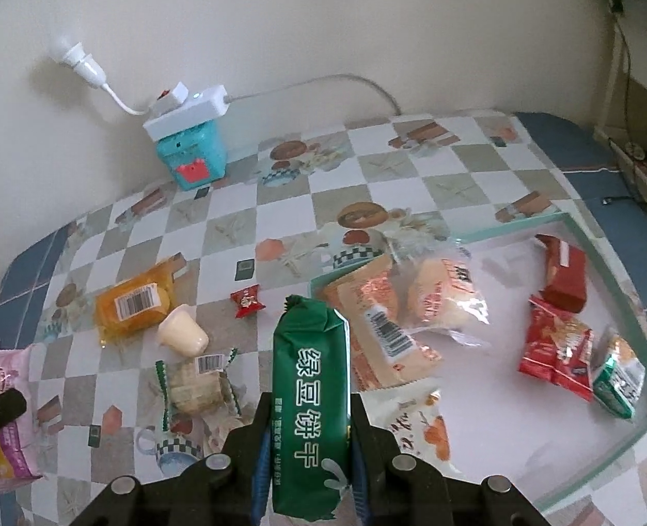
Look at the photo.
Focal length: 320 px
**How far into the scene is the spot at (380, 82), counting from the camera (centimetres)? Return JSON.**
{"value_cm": 41.9}

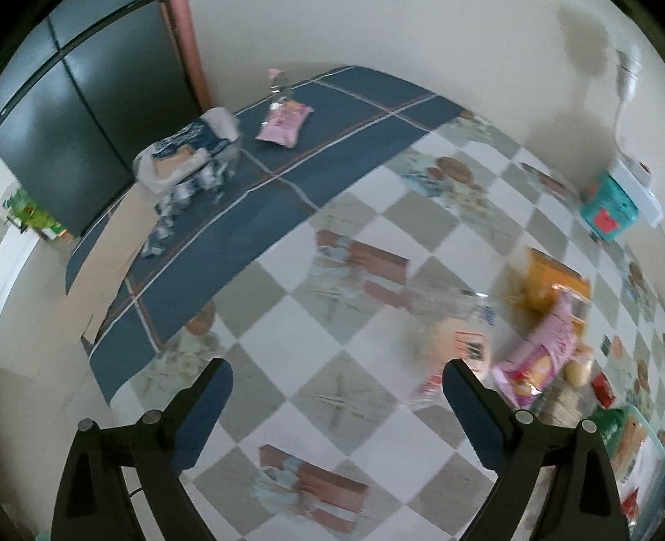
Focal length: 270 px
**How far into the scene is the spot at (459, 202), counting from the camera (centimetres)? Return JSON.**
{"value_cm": 27.7}

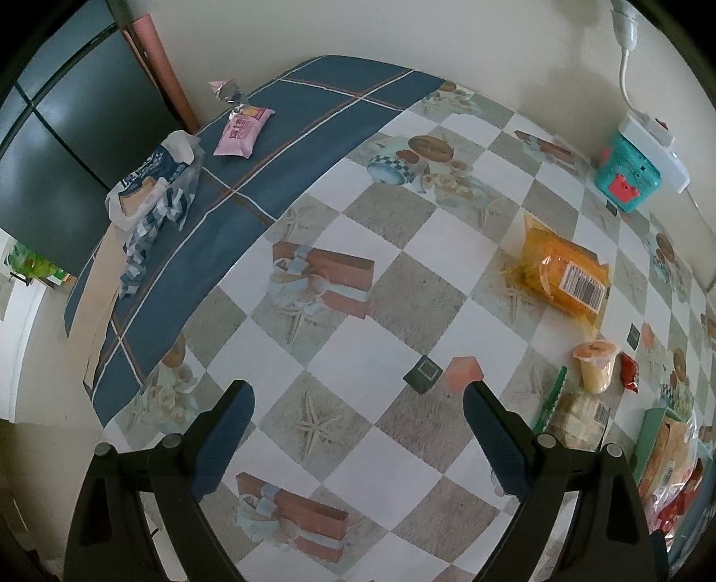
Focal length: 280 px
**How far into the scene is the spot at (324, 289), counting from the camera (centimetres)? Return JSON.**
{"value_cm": 22.0}

